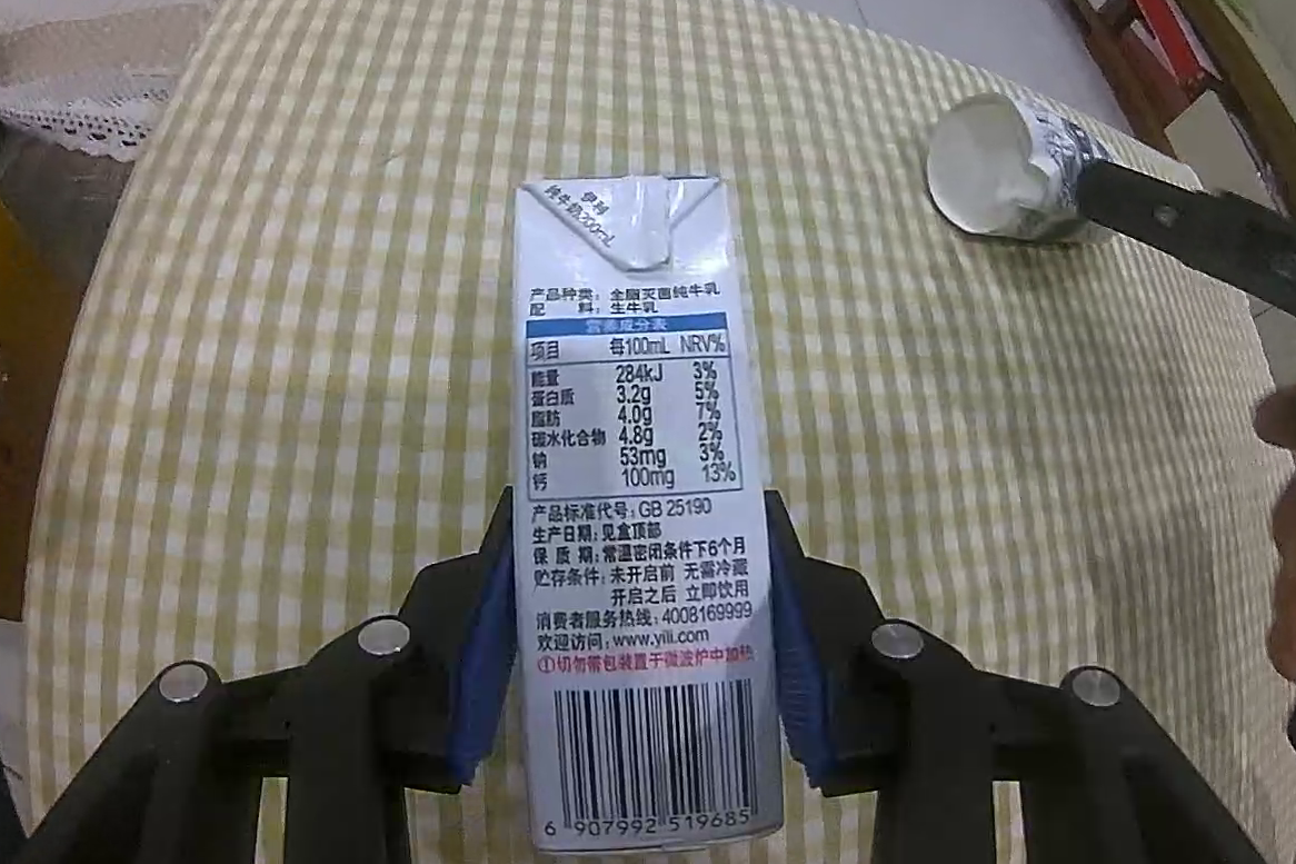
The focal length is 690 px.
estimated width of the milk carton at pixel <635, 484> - 3.9 centimetres
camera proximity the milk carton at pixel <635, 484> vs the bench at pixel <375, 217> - the milk carton
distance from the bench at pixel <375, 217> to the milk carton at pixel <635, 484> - 11.1 centimetres
